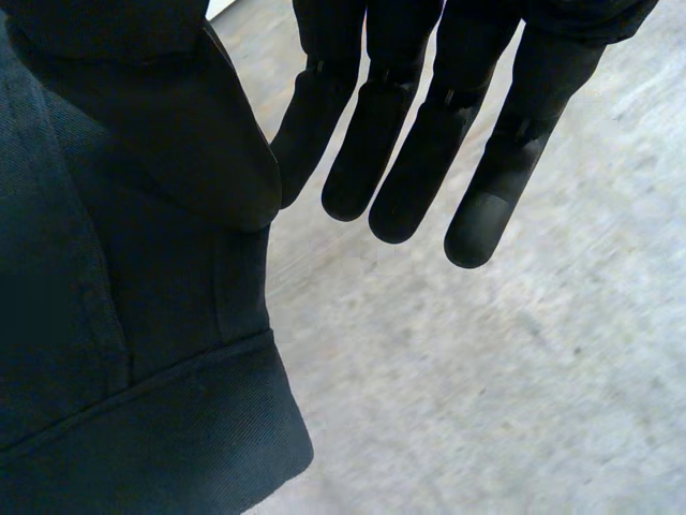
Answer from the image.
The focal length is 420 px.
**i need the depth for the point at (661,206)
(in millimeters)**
Roughly 640 mm from the viewpoint.

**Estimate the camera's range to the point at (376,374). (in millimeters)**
I'd estimate 692 mm.

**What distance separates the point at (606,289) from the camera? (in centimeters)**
The camera is 63.6 cm from the point at (606,289).

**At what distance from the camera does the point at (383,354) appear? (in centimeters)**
It's roughly 69.6 cm from the lens.

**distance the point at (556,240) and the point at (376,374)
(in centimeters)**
I get 35.9 cm.

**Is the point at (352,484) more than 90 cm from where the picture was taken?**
no

